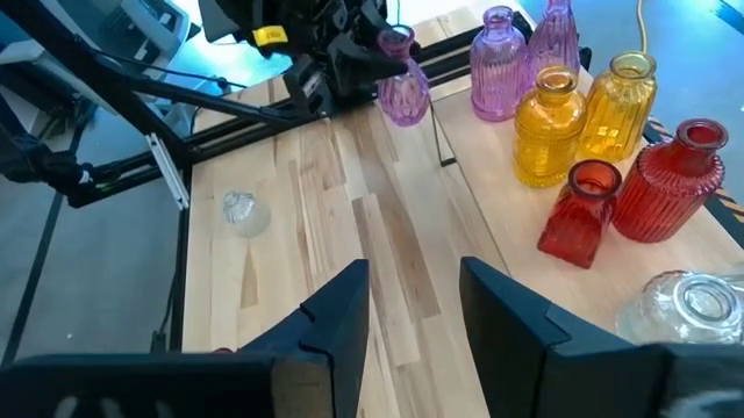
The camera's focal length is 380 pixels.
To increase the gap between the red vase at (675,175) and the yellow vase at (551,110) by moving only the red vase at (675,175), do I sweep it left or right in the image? Right
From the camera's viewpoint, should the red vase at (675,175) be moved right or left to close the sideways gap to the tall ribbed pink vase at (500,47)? Left
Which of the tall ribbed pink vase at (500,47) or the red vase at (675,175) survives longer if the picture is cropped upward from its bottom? The tall ribbed pink vase
